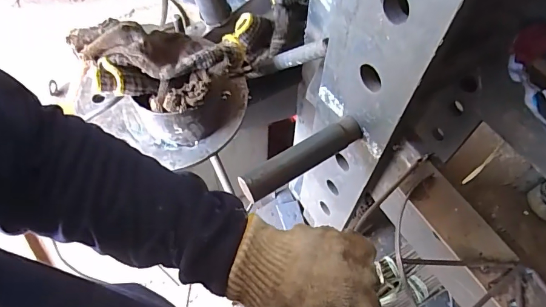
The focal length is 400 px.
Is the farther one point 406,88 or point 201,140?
point 201,140

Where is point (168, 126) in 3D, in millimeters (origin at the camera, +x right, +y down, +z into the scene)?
(-133, -34, 525)

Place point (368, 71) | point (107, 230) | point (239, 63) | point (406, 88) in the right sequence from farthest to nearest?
point (239, 63) → point (368, 71) → point (406, 88) → point (107, 230)

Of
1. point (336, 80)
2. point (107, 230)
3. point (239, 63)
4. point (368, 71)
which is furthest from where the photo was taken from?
point (239, 63)

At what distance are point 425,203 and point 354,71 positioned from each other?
0.521 feet

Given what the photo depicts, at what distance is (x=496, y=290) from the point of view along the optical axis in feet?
1.16

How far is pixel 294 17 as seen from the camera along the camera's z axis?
0.72 m

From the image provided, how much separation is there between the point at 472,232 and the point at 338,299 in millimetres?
178

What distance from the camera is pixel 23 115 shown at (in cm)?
29.8

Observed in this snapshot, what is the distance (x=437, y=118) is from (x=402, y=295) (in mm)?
387

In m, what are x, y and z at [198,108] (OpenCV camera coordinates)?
(-0.092, -0.056, 0.508)

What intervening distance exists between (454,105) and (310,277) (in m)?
0.58

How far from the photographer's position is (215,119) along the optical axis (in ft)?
1.82

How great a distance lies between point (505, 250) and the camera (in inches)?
14.71

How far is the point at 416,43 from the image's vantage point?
33.5cm

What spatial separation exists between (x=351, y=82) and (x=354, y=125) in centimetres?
5.5

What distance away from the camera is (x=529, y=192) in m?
1.39

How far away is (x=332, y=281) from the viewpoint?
11.84 inches

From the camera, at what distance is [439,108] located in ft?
2.57

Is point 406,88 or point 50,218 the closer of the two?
point 50,218

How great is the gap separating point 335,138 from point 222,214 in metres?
0.19

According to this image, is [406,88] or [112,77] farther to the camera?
[112,77]

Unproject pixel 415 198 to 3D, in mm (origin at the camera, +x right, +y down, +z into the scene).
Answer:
(146, 47, 404)
